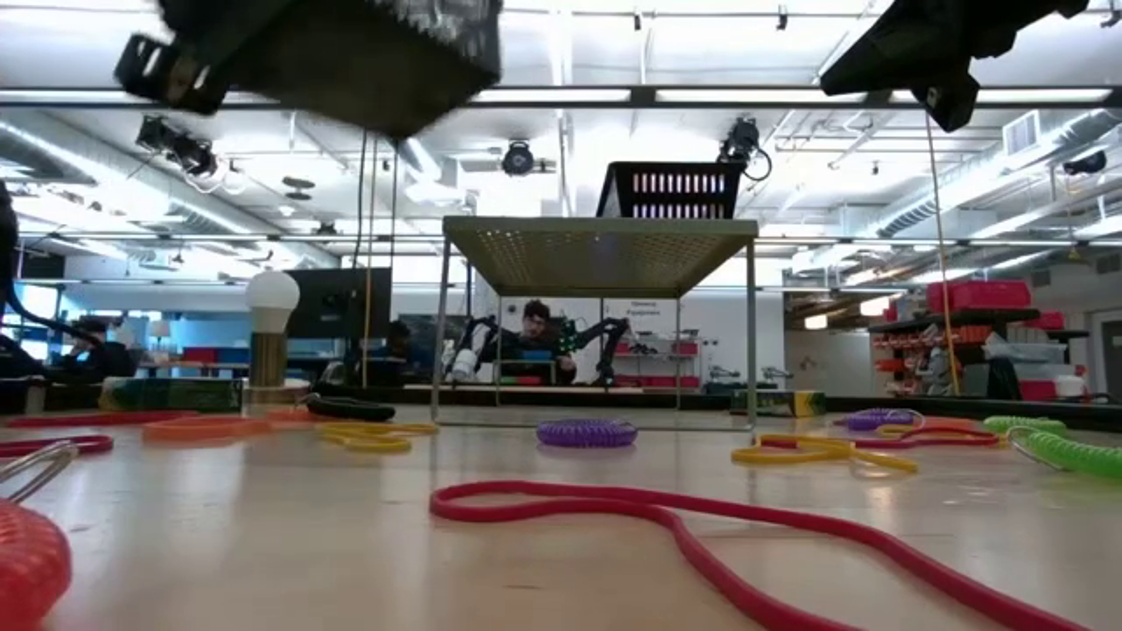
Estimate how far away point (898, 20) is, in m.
0.356
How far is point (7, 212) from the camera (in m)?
0.407
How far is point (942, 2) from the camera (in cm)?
32.8
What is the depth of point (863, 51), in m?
0.362
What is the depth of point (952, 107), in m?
0.398
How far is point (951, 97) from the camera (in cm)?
42.4
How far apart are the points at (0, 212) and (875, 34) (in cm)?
60.2
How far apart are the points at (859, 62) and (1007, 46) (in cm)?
8.9
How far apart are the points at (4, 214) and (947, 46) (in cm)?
63.3
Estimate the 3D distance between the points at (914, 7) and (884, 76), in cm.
4.0
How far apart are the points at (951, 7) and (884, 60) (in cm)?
4.0
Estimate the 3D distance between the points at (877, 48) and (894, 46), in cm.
1.0
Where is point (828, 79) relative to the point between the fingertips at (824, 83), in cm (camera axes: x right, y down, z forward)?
0.0, 0.0, -0.6
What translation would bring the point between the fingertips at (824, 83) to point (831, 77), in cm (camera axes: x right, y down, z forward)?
0.1, -0.1, -0.7
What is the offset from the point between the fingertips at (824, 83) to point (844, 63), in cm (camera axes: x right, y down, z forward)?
0.7, -0.8, -1.1
